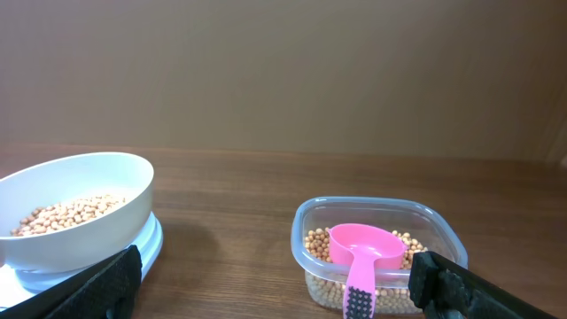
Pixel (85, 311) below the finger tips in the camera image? Yes
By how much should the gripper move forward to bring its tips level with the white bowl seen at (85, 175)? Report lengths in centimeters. 25.4 cm
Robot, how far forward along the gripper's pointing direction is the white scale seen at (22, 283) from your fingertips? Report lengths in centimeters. 12.4 cm
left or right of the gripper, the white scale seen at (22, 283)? Left
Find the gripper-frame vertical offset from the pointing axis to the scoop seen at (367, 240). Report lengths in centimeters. Down: 14.5 cm
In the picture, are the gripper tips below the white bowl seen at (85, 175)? Yes
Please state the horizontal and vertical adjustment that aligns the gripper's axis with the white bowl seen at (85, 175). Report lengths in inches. Left: 10.0 in; down: 4.0 in
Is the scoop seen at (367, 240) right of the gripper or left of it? Right
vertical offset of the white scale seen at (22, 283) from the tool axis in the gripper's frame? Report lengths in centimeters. Down: 15.0 cm
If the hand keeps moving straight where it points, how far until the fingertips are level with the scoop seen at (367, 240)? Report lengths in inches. 7.2 in
